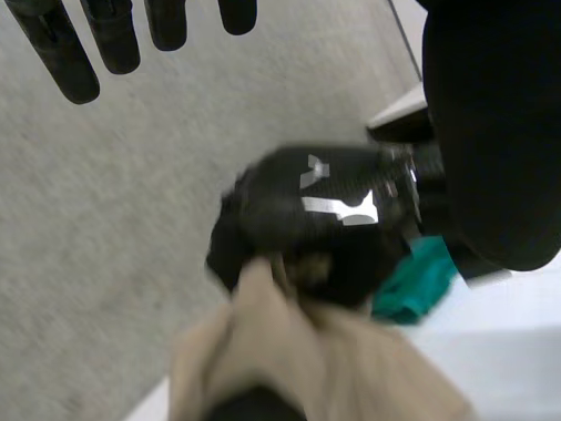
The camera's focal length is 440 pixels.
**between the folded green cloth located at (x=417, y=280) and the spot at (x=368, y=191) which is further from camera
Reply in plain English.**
Between the folded green cloth located at (x=417, y=280) and the spot at (x=368, y=191), the greater distance from the camera belongs to the folded green cloth located at (x=417, y=280).

